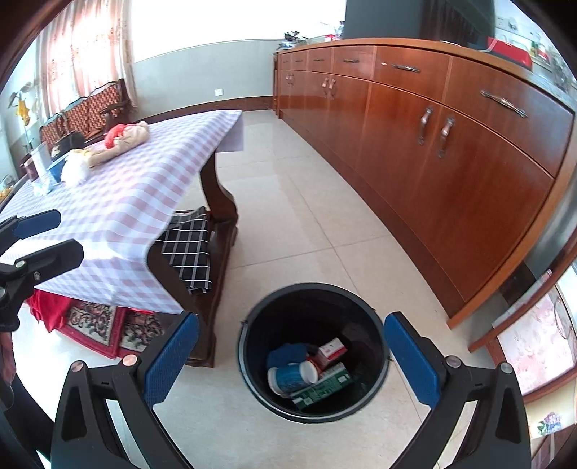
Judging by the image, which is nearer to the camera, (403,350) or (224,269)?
(403,350)

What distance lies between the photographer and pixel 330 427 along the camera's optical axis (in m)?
0.395

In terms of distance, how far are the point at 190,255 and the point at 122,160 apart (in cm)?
34.1

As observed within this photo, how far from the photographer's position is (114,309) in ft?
1.460

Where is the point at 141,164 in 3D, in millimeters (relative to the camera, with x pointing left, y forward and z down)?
(236, 273, -133)

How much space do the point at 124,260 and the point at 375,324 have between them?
1.206 feet

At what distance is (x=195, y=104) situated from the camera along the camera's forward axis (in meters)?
2.085

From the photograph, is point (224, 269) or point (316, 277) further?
point (316, 277)

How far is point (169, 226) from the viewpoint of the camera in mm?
659

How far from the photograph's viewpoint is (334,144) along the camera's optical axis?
1.125m

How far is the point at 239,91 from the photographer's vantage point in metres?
2.130

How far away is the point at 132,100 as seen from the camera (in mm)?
1669

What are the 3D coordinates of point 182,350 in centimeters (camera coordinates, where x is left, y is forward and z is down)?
(4.9, 8.4, 4.6)

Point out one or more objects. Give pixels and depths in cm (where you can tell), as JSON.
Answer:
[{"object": "black bin", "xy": [314, 354]}, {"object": "blue-and-white cup", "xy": [292, 377], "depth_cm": 38.9}, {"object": "green carton", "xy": [321, 388], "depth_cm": 38.3}, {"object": "small red-and-white box", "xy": [332, 350], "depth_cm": 43.3}, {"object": "long wooden cabinet", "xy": [451, 162], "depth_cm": 47.5}]

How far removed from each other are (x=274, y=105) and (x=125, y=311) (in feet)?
8.337

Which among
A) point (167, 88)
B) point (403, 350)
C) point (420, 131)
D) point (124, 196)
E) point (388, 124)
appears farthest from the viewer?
point (167, 88)

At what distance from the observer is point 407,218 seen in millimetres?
730

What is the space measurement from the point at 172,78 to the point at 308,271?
2711 millimetres
